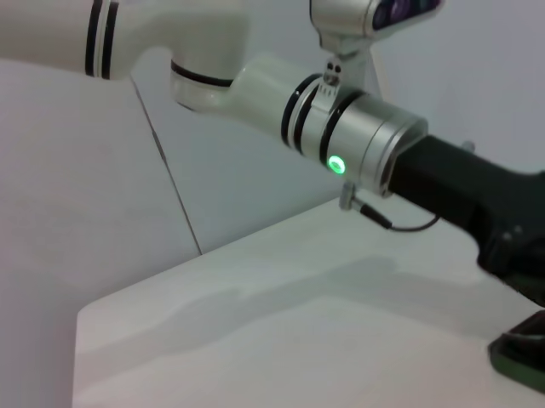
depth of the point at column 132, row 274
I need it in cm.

83.0 centimeters.

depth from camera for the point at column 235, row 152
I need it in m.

0.854 meters.

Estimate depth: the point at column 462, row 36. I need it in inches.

28.2 inches.

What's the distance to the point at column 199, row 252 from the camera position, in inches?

34.0 inches.

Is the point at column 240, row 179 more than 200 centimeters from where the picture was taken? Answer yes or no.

No.

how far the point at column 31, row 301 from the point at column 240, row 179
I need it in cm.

37.0 centimeters.

